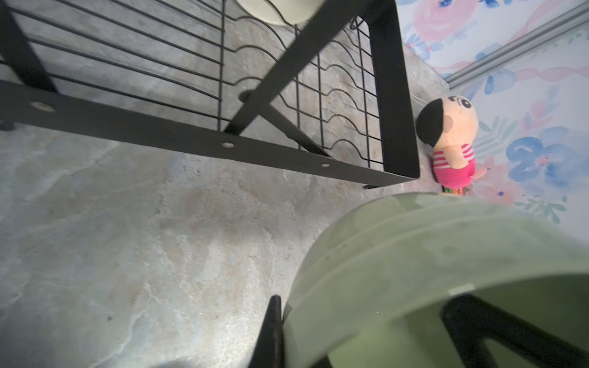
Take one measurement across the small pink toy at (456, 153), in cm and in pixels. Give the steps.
Physical span ≈ 17.2 cm
Endpoints: (438, 98), (467, 185)
Span in pixels = √((467 - 438)² + (185 - 98)²) = 92 px
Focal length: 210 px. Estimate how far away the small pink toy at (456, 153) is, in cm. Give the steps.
Depth = focal length · physical span / span in pixels = 210 · 17.2 / 92 = 39.3 cm
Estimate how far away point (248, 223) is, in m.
0.21
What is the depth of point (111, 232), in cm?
15.5
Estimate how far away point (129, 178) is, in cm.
16.6
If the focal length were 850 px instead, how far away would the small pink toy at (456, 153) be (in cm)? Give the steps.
Depth = focal length · physical span / span in pixels = 850 · 17.2 / 92 = 158.9 cm
